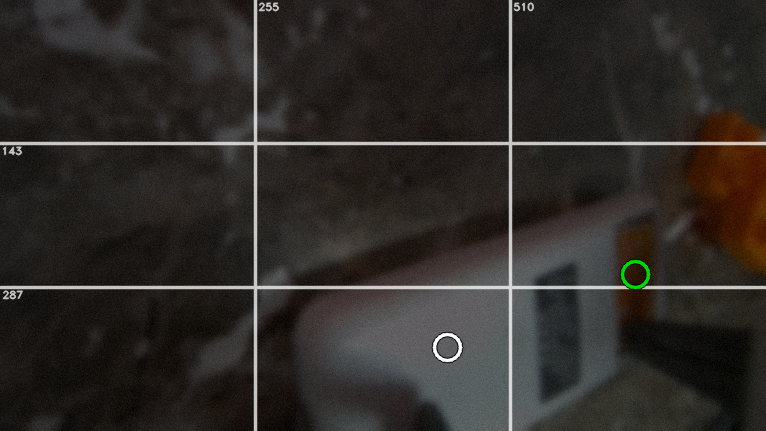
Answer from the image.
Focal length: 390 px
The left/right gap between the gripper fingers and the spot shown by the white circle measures 2.3 centimeters to the right.
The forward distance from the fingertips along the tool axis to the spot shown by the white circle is 1.0 centimeters.
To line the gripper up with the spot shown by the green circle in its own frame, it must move 1.0 centimeters up.
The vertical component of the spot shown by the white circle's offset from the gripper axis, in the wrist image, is 1.4 centimeters up.
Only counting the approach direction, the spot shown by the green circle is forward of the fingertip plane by 4.2 centimeters.
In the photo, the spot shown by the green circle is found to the right of the gripper.
